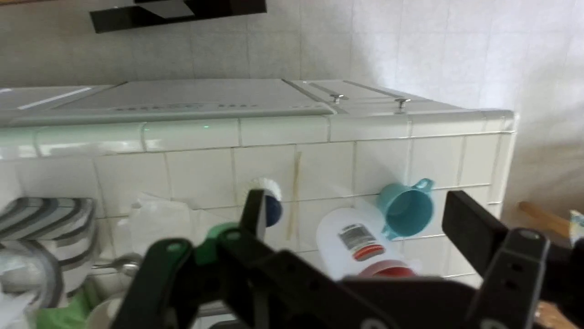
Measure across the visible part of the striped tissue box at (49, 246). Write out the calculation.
True span ≈ 17.0 cm
Endpoints: (49, 198), (49, 307)
Span in the image = 307 - 198 = 109 px
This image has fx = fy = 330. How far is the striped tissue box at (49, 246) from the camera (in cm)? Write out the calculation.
Distance from the camera = focal length * true span / span in the image = 330 * 17.0 / 109 = 51.5 cm
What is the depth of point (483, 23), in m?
1.571
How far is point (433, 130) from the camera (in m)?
0.633
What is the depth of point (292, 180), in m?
0.611
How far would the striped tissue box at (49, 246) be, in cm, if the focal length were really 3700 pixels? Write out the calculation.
Distance from the camera = focal length * true span / span in the image = 3700 * 17.0 / 109 = 577.1 cm
